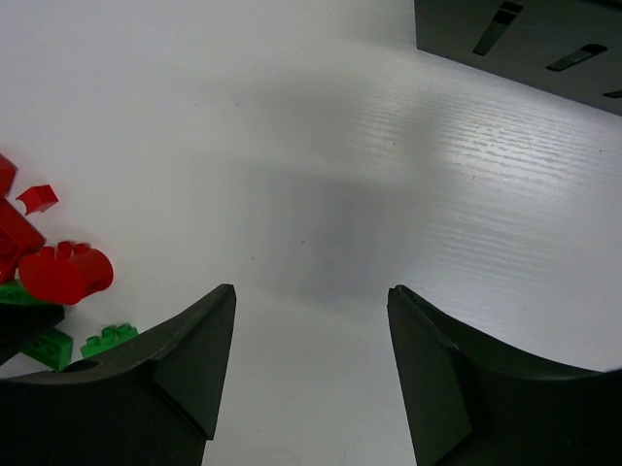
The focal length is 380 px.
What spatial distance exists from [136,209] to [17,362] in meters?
0.23

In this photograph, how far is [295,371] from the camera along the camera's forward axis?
0.960ft

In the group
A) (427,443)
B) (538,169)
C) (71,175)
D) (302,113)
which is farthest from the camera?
(71,175)

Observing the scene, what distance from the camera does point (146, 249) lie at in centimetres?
29.9

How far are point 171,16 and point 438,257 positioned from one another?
23.4cm

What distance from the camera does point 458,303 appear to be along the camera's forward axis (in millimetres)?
247

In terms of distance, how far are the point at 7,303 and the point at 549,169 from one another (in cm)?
42.5

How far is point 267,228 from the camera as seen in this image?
26.8 centimetres

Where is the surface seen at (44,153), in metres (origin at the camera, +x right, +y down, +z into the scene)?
(-0.218, -0.067, 0.301)

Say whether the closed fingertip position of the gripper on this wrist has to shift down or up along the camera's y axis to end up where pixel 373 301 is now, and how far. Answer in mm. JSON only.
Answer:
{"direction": "down", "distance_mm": 22}

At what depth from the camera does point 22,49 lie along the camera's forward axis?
282 mm

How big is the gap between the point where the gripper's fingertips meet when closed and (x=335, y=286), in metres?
0.12

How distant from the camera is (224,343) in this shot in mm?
129

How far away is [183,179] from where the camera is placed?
0.903ft

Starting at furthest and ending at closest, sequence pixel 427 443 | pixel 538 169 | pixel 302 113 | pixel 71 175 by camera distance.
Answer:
pixel 71 175 → pixel 302 113 → pixel 538 169 → pixel 427 443

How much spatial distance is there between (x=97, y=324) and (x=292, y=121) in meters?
0.25

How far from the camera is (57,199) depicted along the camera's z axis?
30.8 cm

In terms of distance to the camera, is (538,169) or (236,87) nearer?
(538,169)

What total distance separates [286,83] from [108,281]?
21.5cm

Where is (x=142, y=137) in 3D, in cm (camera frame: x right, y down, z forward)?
(-12.7, -7.3, 27.5)

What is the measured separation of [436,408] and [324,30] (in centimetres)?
21.4

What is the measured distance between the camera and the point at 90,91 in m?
0.28

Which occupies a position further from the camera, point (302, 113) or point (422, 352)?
point (302, 113)

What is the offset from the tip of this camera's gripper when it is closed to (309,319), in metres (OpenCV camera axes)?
(-0.003, 0.038, 0.129)

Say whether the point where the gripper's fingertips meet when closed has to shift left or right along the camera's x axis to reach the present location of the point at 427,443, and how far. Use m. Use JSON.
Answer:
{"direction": "right", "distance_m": 0.032}

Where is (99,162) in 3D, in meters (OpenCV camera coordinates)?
(-0.167, -0.058, 0.290)
